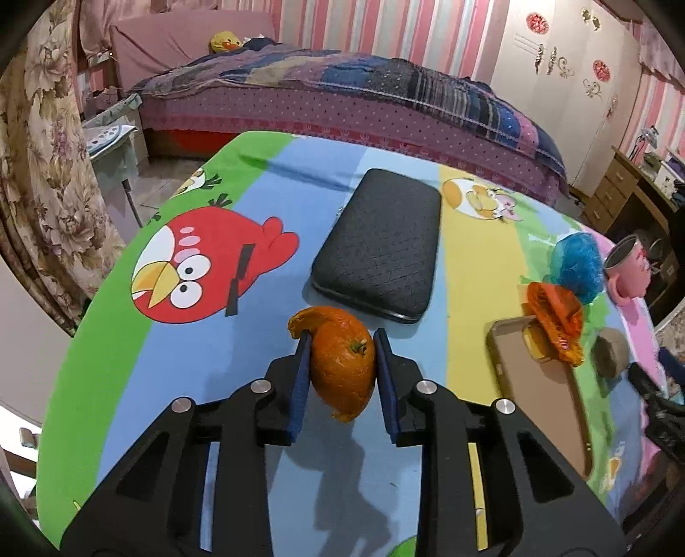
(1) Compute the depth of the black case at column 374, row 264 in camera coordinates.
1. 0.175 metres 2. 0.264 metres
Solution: 1. 0.175 metres
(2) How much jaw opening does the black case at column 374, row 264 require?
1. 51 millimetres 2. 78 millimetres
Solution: 2. 78 millimetres
